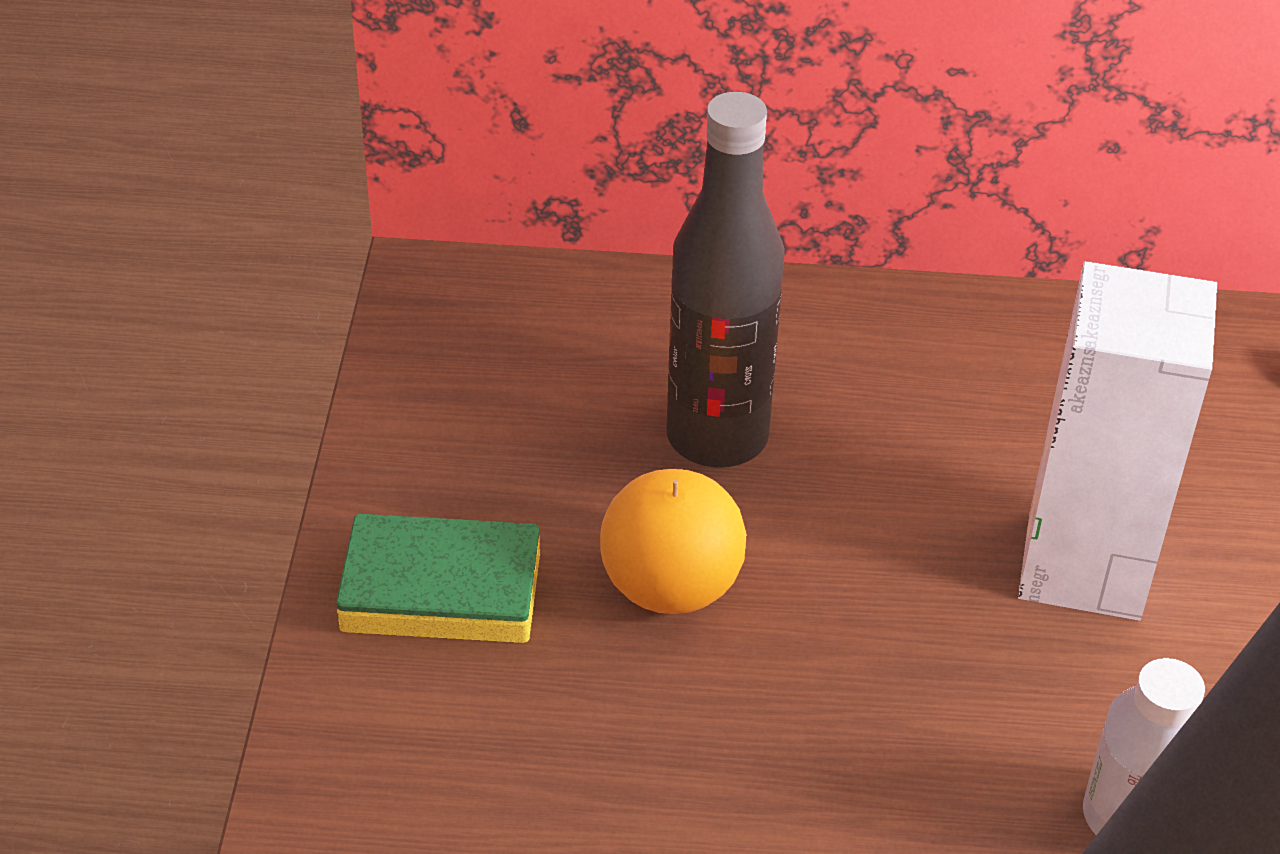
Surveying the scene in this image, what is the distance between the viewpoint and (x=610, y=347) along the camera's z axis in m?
1.308

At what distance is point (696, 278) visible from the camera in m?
1.144

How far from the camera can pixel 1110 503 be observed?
1.107 metres

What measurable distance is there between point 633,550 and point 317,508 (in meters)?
0.201

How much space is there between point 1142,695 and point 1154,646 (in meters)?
0.156

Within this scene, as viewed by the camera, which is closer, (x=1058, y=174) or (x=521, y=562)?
(x=521, y=562)

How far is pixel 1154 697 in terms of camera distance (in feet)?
3.272

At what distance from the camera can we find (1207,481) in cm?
123.7

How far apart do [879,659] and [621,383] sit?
0.815ft

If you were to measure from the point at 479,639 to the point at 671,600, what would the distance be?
105mm

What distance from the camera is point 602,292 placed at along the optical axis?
4.405 feet

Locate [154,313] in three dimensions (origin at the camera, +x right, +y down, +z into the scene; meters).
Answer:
(-0.538, -0.126, 2.398)

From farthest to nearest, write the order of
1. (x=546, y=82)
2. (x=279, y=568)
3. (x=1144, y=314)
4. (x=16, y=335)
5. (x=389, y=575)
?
(x=16, y=335) → (x=279, y=568) → (x=546, y=82) → (x=389, y=575) → (x=1144, y=314)

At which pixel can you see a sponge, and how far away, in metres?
[439, 578], 1.144 metres

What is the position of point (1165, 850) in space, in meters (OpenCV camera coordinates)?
(0.136, 0.109, 0.558)

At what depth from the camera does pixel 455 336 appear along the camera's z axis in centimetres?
131.2

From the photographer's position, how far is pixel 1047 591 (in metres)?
1.163

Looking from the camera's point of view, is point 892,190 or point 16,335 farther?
point 16,335

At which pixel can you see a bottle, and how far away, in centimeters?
(725, 297), 114.6 centimeters
